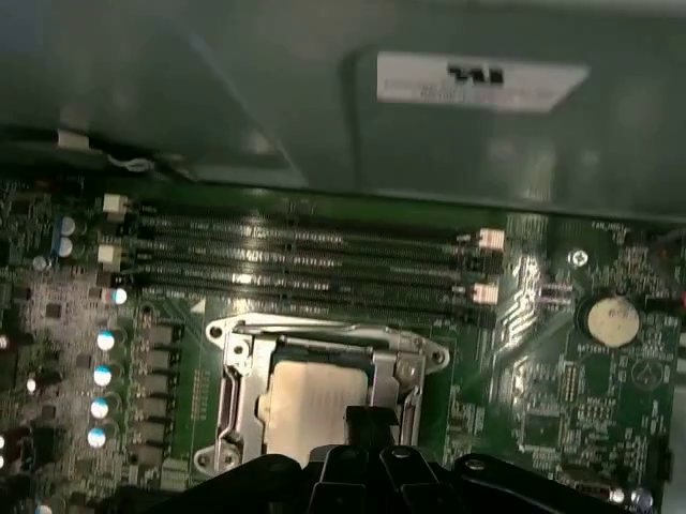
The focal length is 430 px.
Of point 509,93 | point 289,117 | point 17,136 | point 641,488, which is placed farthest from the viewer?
point 641,488

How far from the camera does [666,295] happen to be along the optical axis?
172mm

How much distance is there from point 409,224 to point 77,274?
0.487 feet

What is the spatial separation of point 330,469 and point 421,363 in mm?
77

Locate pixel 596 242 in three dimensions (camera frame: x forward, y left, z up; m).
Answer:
(0.174, -0.106, 0.009)

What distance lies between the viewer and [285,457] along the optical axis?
4.50 inches

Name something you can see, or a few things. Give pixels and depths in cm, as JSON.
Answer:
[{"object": "cpu", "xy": [300, 407], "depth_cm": 17.4}, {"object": "coin battery", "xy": [614, 318], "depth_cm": 16.8}]

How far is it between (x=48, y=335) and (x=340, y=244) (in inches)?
5.43

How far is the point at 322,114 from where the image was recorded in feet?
0.30

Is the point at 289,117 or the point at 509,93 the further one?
the point at 289,117

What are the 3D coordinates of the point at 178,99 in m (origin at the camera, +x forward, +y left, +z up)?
(0.094, 0.036, 0.037)

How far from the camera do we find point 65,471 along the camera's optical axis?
189 mm

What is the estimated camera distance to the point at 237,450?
7.01 inches

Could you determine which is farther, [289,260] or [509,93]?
[289,260]

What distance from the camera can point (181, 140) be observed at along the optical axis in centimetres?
13.1

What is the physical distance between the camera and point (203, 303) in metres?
0.18

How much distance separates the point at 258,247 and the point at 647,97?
144mm

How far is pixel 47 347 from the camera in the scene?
0.19 metres
